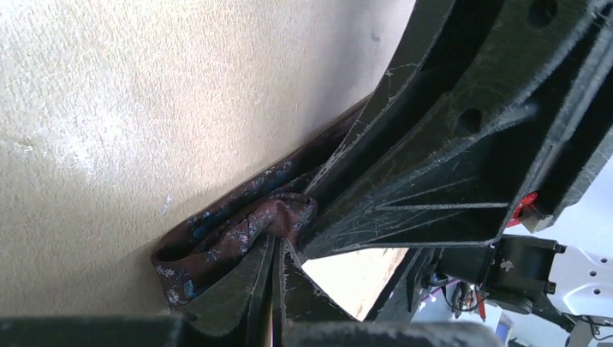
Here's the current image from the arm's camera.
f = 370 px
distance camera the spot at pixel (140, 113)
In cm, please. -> 10.5 cm.
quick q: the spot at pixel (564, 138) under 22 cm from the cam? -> Yes.
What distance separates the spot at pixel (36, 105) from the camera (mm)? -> 82 mm.
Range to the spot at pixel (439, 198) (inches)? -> 5.5 in.
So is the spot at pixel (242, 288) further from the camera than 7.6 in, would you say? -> No.
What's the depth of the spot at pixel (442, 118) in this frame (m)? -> 0.119 m.
